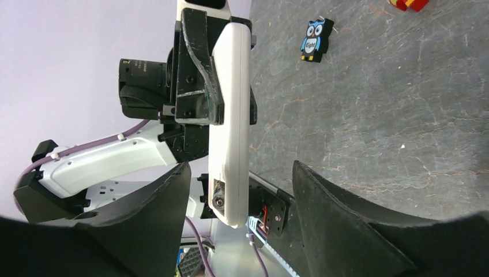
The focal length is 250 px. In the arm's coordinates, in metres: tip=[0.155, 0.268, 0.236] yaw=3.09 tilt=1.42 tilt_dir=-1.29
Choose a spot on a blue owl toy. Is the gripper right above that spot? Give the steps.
Blue owl toy: at (315, 43)
Where the gripper would land: (242, 168)
Offset right in the picture ≈ -0.134 m (as if seen from straight overhead; perspective puts the point's pixel right of the landing spot)
Offset up in the picture ≈ 0.257 m
Picture right, in the arm's axes = (cos(yaw), sin(yaw)) = (cos(3.09), sin(3.09)) = (-0.999, 0.052)
Picture up, in the arm's axes = (-sin(yaw), cos(yaw)) = (-0.052, -0.999)
Move = offset right · picture right + offset up · picture up = -0.134 · (-0.999, 0.052) + 0.257 · (-0.052, -0.999) = (0.121, -0.264) m
Goal = tip + move = (0.155, 0.268) + (0.121, -0.264) = (0.276, 0.004) m
Length of the move = √(0.121² + (-0.264)²) = 0.290 m
Lined up (within 0.02 m)? 0.290 ≥ 0.02, so no
